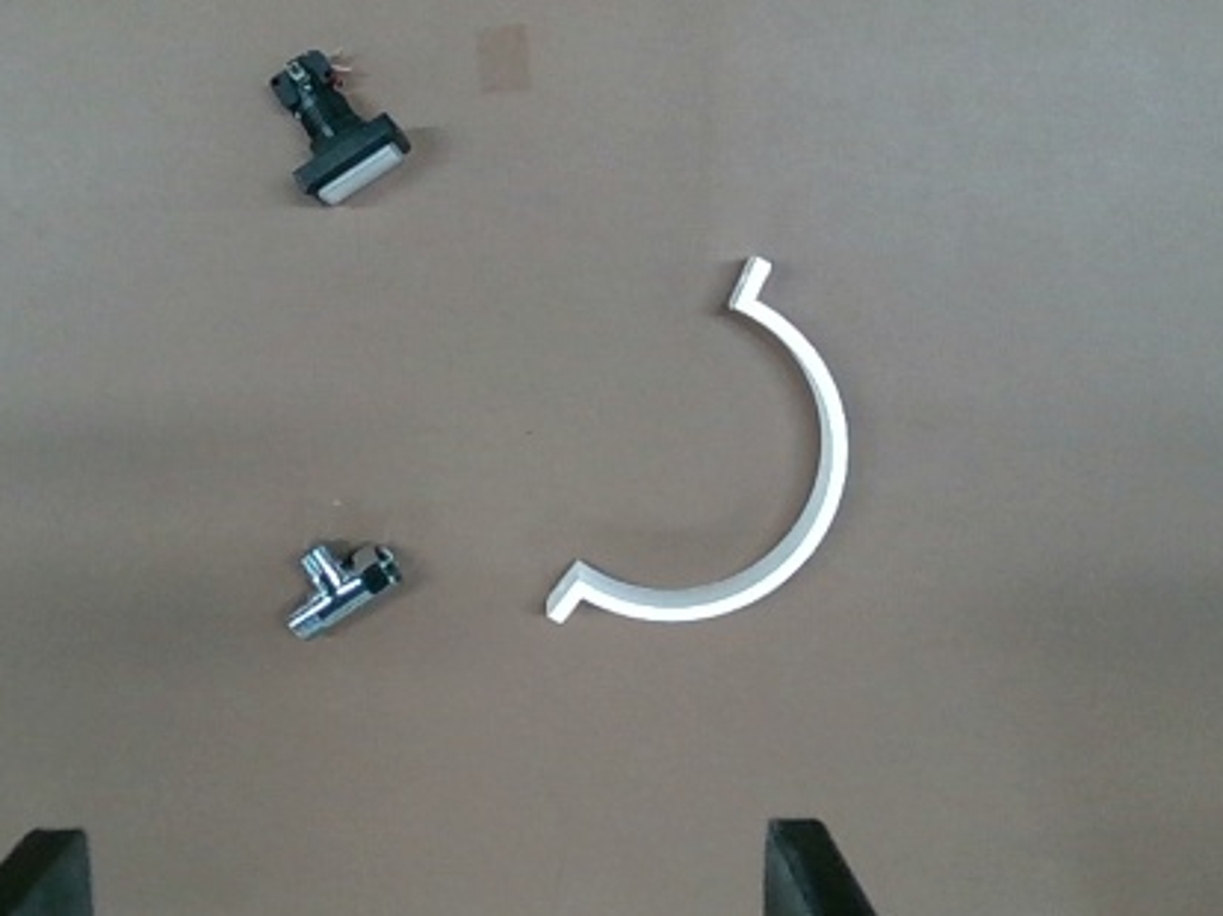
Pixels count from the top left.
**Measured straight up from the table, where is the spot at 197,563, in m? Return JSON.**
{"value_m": 0.000}

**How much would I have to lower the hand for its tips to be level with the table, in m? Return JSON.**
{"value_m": 0.391}

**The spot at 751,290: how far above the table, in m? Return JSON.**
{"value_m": 0.017}

